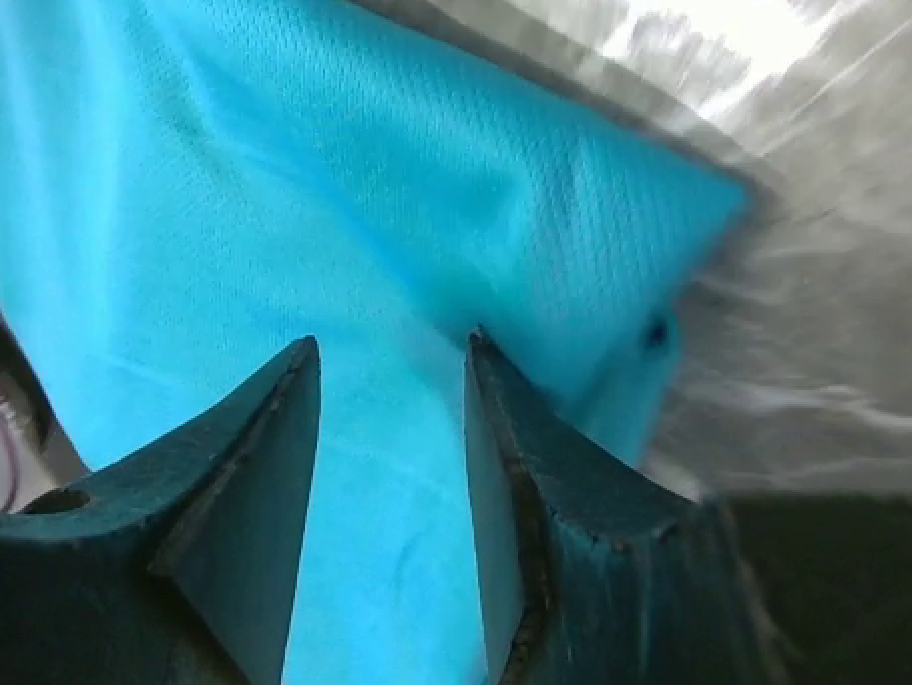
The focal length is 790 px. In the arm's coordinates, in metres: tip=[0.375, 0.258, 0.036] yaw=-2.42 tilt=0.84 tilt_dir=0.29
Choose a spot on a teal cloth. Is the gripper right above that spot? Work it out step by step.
Teal cloth: pixel (230, 165)
Going straight down, the gripper lands at: (431, 333)
Error right in the picture: about -0.058 m
Error up in the picture: about 0.019 m
Picture right, in the arm's axes = (cos(yaw), sin(yaw)) = (cos(-2.42), sin(-2.42)) = (-0.751, -0.661)
Picture up, in the arm's axes = (-sin(yaw), cos(yaw)) = (0.661, -0.751)
Move = error right * picture right + error up * picture up = -0.058 * (-0.751, -0.661) + 0.019 * (0.661, -0.751) = (0.056, 0.024) m
Goal = tip + move = (0.375, 0.258) + (0.056, 0.024) = (0.431, 0.282) m
Distance to move = sqrt(0.056^2 + 0.024^2) = 0.061 m
Lined up (within 0.02 m)? 0.061 >= 0.02, so no
